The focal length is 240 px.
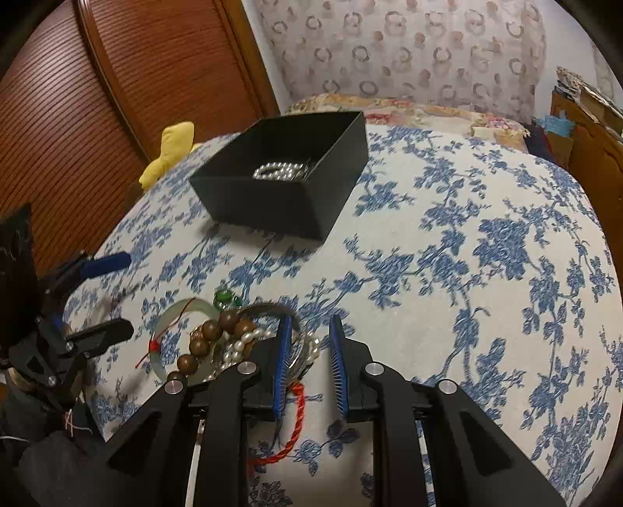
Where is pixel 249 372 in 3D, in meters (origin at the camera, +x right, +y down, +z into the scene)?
(-0.021, 0.037, 0.075)

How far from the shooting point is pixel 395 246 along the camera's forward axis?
0.534 ft

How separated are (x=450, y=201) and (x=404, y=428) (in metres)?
0.184

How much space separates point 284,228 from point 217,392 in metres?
0.141

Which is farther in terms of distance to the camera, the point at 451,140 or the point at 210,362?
the point at 451,140

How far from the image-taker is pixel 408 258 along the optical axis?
154 millimetres

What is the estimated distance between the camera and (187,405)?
61 millimetres

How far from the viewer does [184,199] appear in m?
0.292

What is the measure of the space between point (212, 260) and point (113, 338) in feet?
0.367

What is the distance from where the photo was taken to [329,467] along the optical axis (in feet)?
0.294

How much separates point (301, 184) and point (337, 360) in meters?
0.100

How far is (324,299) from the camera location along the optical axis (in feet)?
0.499

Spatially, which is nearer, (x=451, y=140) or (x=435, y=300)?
(x=435, y=300)

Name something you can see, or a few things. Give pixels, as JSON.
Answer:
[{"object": "red cord", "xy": [297, 413]}, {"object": "pearl string", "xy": [238, 346]}]

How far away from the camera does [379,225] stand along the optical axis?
0.585 ft

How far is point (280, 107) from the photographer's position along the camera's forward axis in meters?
1.955

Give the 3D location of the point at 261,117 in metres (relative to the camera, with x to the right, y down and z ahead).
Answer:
(-0.284, -0.844, 1.188)

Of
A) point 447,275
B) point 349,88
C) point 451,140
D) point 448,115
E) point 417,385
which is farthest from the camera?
point 349,88
